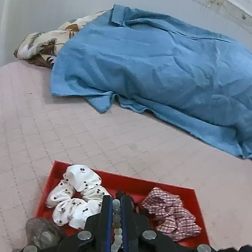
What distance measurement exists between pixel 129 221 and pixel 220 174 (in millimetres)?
410

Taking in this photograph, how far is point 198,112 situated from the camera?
54.4 cm

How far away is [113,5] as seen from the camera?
660 millimetres

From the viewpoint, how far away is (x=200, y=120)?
556mm

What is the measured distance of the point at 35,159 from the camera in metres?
0.266

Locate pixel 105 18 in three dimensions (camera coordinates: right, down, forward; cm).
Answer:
(-8.0, -46.2, 64.4)

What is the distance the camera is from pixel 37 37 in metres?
0.599

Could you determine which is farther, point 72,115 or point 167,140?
point 167,140

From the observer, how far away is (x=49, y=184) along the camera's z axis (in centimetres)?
20.7

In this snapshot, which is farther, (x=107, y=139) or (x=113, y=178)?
(x=107, y=139)

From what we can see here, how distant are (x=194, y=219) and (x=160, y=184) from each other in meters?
0.081

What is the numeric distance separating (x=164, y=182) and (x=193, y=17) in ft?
2.554

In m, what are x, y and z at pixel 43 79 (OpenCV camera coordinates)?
(-0.262, -0.160, 0.515)

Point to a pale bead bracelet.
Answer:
(117, 227)

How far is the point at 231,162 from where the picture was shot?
0.471 meters

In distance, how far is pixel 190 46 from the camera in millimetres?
612

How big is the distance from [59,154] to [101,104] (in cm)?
20.6

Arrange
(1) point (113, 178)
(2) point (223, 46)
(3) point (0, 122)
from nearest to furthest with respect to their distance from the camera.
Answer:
1. (1) point (113, 178)
2. (3) point (0, 122)
3. (2) point (223, 46)
